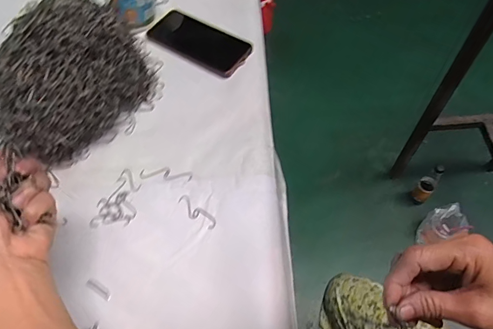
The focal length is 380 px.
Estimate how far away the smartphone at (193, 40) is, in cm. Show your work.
Edges: (157, 21), (242, 64)
Real span across the line of sight ~ 15.2 cm
Apparent span = sqrt((242 - 157)**2 + (64 - 21)**2) = 95 px
Distance = focal length * real span / apparent span = 380 * 15.2 / 95 = 60.8 cm
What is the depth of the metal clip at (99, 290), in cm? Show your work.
Edges: (87, 280), (110, 298)
Real span across the line of sight ~ 3.2 cm
Apparent span = sqrt((110 - 87)**2 + (298 - 280)**2) = 29 px
Distance = focal length * real span / apparent span = 380 * 3.2 / 29 = 41.9 cm
